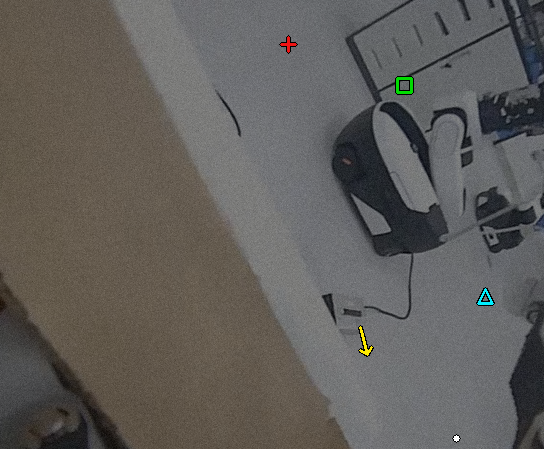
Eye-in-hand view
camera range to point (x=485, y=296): 341 centimetres
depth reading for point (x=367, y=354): 181 centimetres
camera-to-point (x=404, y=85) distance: 265 centimetres
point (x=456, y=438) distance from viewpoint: 221 centimetres
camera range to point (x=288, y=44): 219 centimetres
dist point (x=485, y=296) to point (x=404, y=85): 181 centimetres
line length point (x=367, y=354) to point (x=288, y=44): 144 centimetres
